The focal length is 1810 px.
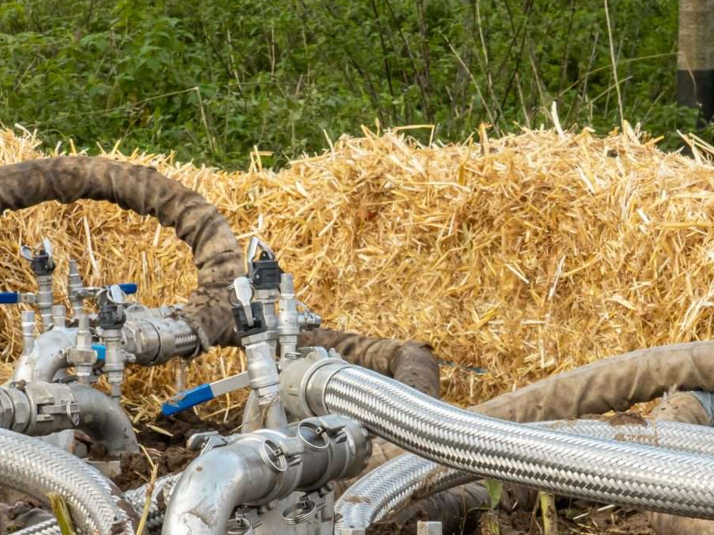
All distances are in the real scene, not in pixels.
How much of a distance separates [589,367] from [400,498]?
1.50 meters

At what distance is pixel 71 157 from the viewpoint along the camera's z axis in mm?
7373

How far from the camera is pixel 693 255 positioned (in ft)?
22.4

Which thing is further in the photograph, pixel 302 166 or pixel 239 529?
pixel 302 166

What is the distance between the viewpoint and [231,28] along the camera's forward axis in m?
14.3

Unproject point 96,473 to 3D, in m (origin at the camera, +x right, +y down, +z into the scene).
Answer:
(-0.72, 0.57, 4.97)

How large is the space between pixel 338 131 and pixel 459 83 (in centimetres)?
138

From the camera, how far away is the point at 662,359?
589cm

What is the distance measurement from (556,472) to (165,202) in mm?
3464

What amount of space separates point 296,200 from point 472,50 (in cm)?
553

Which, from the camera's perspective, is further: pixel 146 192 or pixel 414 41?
pixel 414 41

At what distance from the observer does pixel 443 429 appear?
171 inches

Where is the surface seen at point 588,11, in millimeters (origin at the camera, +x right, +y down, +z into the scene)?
(1703, -1881, 13642)

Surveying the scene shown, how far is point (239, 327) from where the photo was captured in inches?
193

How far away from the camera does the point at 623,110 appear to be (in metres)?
12.7

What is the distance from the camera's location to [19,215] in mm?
8059

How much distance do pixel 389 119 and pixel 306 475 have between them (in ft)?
27.0

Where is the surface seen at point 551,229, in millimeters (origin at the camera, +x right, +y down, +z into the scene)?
(782, -148, 7370)

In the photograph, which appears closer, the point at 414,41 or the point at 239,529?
the point at 239,529

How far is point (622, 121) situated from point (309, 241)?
1440mm

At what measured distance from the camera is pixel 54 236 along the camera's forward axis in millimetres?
8150

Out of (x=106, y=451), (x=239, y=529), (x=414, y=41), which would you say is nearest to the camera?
(x=239, y=529)

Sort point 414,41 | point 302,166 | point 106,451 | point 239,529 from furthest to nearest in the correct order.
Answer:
point 414,41, point 302,166, point 106,451, point 239,529
